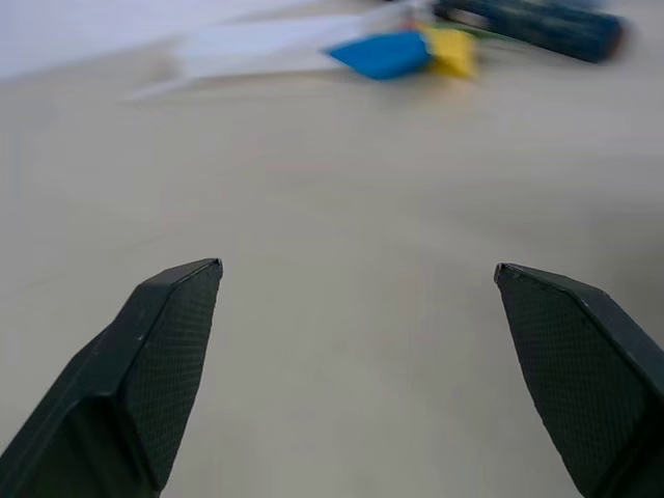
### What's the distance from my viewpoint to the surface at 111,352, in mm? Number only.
62

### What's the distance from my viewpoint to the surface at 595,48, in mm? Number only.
379

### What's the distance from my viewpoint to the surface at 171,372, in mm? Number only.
71

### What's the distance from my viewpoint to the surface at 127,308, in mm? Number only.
70

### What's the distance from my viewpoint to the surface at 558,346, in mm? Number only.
76

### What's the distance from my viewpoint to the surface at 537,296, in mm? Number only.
85

